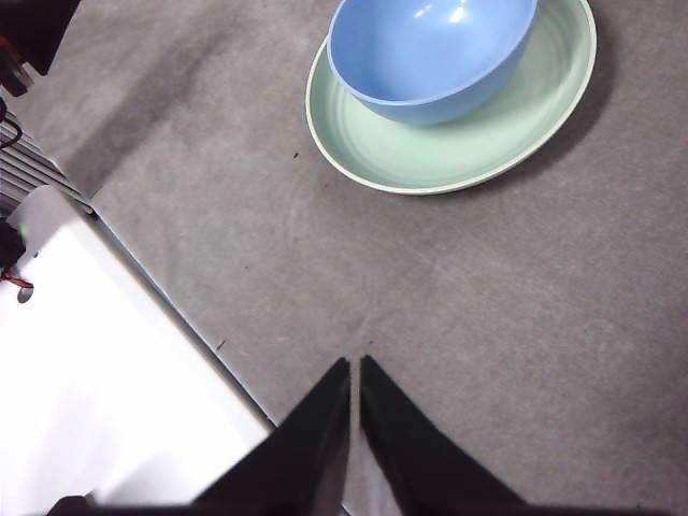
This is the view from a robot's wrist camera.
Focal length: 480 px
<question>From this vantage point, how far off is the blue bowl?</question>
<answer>about 36.6 cm</answer>
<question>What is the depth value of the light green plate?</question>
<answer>about 32.2 cm</answer>
